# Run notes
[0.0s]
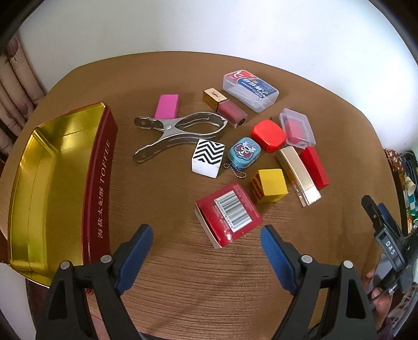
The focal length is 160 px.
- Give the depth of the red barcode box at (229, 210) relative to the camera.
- 13.3 cm
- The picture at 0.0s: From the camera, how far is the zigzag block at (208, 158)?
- 16.0 cm
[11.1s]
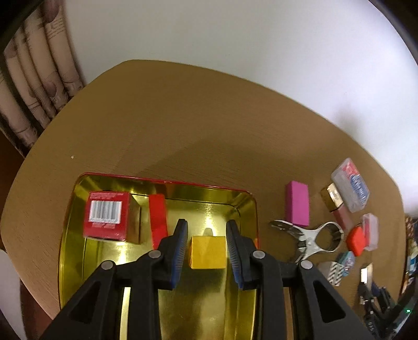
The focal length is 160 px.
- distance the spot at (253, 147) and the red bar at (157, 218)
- 16.8 cm
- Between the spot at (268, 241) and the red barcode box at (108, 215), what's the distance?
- 17.3 cm
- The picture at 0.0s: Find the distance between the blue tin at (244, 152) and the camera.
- 17.7 cm
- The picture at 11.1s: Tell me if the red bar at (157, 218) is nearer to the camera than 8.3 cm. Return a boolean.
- false
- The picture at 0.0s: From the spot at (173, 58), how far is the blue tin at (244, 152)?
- 32.9 cm
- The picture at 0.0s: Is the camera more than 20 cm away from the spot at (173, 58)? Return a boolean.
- true
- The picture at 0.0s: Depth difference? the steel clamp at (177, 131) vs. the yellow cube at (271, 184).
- 2.6 cm
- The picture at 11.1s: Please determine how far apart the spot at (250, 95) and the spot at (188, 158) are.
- 20.5 cm
